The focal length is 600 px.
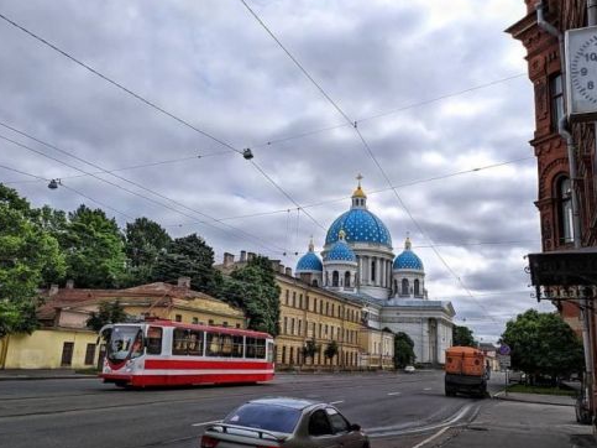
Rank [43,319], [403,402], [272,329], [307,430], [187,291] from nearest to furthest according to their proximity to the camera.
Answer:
[307,430], [403,402], [43,319], [187,291], [272,329]

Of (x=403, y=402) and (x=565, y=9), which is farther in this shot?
(x=403, y=402)

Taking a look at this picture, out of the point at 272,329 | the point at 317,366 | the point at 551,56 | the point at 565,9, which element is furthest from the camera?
the point at 317,366

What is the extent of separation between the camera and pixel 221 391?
25.9 metres

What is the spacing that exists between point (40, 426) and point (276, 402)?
5984 millimetres

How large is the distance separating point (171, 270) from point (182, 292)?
8992mm

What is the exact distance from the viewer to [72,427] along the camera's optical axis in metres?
12.2

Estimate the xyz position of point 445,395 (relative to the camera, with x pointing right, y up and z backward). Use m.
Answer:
(8.67, -10.10, -35.32)

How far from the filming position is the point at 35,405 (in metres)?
15.7

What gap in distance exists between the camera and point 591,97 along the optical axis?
6.99m

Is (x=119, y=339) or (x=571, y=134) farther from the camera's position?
(x=119, y=339)

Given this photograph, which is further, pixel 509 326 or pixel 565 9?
pixel 509 326

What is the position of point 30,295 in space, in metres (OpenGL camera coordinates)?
(-16.07, -4.26, -35.27)

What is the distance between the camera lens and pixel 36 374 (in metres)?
31.8

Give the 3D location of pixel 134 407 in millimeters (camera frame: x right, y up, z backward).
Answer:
(-4677, -5217, -16803)

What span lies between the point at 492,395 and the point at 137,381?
77.4 feet

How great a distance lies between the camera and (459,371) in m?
35.0

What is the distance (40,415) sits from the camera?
13.7m

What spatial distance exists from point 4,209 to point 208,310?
19844 millimetres

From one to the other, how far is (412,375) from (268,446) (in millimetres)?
72091

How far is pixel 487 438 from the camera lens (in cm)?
1582

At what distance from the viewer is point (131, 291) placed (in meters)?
49.0

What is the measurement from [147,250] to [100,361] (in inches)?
1595
